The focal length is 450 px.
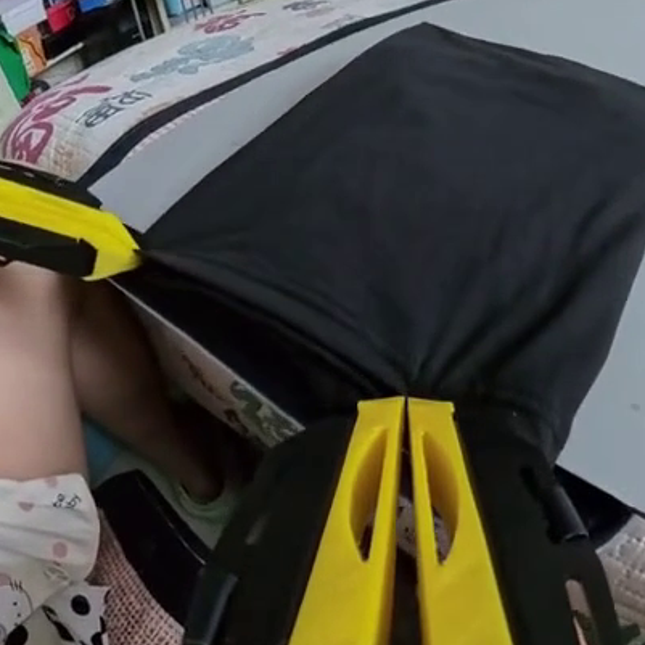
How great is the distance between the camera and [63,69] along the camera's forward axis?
11.402 ft

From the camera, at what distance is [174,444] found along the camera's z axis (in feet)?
3.088

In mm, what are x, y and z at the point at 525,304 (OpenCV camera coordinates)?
(147, -17, 313)

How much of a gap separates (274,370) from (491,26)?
89.7 cm

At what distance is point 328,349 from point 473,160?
0.264 m

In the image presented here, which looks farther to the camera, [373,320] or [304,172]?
[304,172]

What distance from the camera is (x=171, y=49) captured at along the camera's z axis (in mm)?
1096

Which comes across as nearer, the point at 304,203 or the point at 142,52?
the point at 304,203

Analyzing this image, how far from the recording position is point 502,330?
30.3cm

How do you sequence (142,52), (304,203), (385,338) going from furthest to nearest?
(142,52) > (304,203) > (385,338)

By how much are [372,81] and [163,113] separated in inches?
14.80

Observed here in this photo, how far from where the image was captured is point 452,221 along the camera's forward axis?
0.382 metres

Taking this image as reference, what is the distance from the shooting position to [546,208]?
0.378m

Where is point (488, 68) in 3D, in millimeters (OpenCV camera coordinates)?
(215, -372, 580)

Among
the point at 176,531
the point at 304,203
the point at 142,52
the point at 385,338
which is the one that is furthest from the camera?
the point at 142,52

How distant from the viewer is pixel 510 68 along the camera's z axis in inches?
22.59

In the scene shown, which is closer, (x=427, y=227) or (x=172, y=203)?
(x=427, y=227)

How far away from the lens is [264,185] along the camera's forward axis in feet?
1.543

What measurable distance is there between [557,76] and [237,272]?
0.527 meters

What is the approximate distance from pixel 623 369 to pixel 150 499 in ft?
2.307

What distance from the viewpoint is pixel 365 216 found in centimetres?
40.7

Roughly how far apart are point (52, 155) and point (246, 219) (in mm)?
643

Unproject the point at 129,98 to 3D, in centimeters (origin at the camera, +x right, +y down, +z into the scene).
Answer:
(-40.3, -46.3, 86.5)
